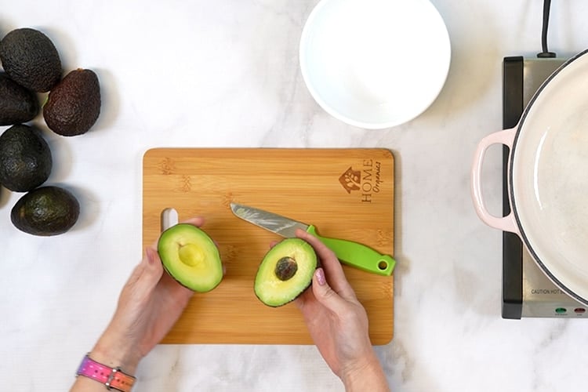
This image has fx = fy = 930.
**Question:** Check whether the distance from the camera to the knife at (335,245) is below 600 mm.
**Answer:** no

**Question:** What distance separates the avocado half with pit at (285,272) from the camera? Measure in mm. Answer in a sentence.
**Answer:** The distance from the camera to the avocado half with pit at (285,272) is 1120 mm.

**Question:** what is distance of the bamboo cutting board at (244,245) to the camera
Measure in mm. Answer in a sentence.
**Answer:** Looking through the camera, the bamboo cutting board at (244,245) is about 1203 mm away.

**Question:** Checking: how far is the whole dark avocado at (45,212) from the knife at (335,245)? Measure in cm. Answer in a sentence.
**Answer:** Measured point to point, the whole dark avocado at (45,212) and the knife at (335,245) are 36.6 cm apart.

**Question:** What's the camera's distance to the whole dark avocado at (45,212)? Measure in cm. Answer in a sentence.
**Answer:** The whole dark avocado at (45,212) is at a depth of 115.6 cm.

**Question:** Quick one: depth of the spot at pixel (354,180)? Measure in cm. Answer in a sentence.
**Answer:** The estimated depth of the spot at pixel (354,180) from the camera is 119.7 cm.

